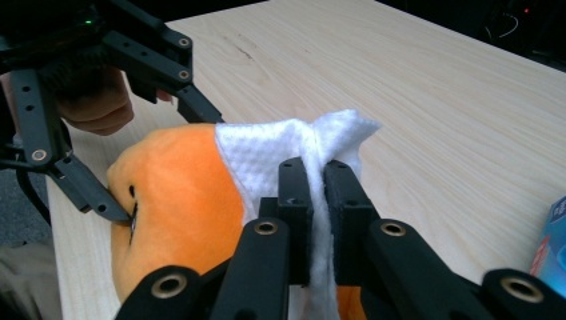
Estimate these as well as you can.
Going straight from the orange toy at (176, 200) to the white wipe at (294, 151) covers 0.048 meters.
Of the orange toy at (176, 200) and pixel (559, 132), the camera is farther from pixel (559, 132).
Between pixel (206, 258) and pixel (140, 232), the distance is 0.028 meters.
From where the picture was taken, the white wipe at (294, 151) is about 0.109 meters away.
